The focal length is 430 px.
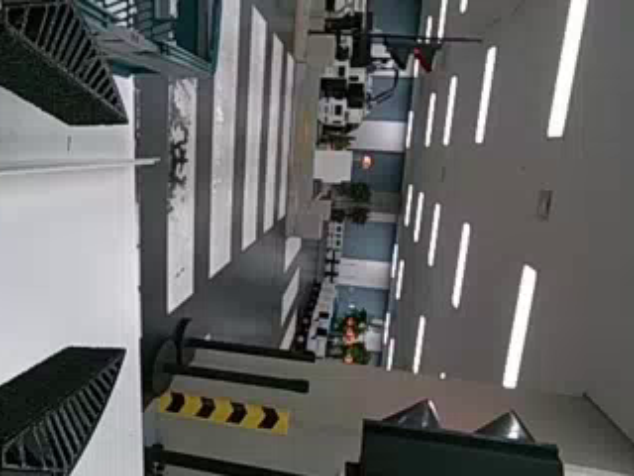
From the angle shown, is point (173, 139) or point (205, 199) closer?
point (173, 139)

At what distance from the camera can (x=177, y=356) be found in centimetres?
272.0

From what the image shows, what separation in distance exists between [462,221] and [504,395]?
13.276ft

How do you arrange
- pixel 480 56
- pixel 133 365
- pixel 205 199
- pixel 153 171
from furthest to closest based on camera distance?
pixel 480 56 → pixel 205 199 → pixel 153 171 → pixel 133 365

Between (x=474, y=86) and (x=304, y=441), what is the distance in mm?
6046

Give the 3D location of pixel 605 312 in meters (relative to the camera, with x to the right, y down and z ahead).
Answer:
(1.834, 0.476, 2.900)

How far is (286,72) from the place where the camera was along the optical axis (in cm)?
546.8

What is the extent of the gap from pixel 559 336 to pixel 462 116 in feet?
15.73

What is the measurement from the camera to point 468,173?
21.553 ft

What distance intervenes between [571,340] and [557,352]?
0.23 meters

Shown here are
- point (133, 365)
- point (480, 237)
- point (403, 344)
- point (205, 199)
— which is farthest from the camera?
point (403, 344)

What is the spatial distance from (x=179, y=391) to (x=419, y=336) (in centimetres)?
703.5

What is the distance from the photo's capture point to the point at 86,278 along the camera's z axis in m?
0.49

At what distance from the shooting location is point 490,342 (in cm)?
490.2

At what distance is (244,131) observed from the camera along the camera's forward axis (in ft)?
12.45

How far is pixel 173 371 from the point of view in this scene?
243.7 centimetres

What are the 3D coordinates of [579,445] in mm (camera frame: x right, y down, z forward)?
(1416, 1126, 2450)

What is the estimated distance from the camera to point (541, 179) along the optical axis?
4.05 metres

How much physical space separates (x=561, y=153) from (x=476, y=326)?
2.52 m

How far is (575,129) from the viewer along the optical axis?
352.4 cm

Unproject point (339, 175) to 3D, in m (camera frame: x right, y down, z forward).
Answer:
(0.436, -1.259, 8.724)

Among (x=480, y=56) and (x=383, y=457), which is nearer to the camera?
(x=383, y=457)

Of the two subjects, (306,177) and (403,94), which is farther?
(403,94)
